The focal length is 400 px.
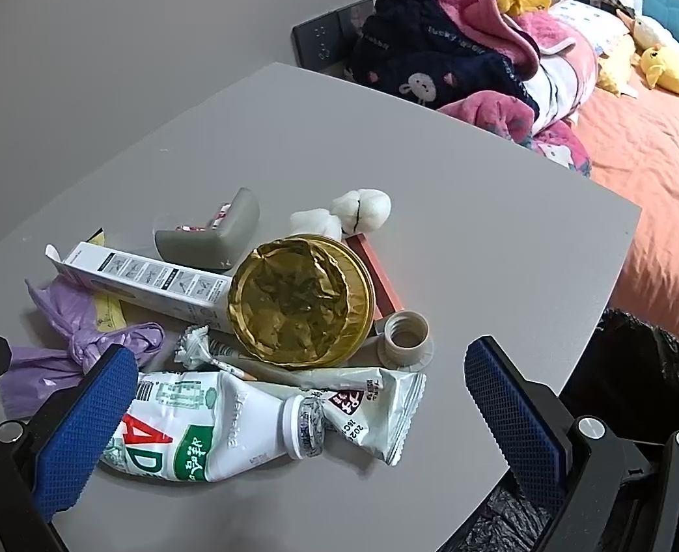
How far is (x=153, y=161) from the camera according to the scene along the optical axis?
0.39 m

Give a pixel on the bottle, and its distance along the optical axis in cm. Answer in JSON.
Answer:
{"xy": [203, 430], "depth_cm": 18.5}

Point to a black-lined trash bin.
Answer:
(671, 387)

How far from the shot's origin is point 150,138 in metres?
0.42

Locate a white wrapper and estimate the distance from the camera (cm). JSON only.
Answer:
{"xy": [379, 407], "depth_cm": 19.7}

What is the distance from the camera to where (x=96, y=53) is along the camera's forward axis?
32.5 cm

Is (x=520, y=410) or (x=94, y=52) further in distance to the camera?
(x=94, y=52)

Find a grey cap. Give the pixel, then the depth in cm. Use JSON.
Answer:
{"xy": [407, 335], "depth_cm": 22.1}

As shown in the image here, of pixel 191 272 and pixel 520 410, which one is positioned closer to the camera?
pixel 520 410

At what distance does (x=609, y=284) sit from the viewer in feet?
0.77

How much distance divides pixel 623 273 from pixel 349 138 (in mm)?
573

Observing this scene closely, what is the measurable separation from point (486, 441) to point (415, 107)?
1.056 ft

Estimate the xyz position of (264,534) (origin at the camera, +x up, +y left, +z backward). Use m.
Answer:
(-0.137, 0.035, -0.176)

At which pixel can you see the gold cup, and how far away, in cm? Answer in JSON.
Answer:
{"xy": [300, 303], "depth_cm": 20.5}

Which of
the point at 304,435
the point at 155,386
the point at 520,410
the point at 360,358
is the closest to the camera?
the point at 520,410

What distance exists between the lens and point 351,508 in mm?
182

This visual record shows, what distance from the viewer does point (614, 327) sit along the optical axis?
0.31 meters

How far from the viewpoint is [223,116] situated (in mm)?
424

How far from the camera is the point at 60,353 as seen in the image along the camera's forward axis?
8.59 inches

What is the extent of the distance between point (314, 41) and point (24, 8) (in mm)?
410

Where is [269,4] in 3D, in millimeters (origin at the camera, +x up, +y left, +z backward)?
(362, 87, -441)

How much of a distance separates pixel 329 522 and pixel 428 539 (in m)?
0.05
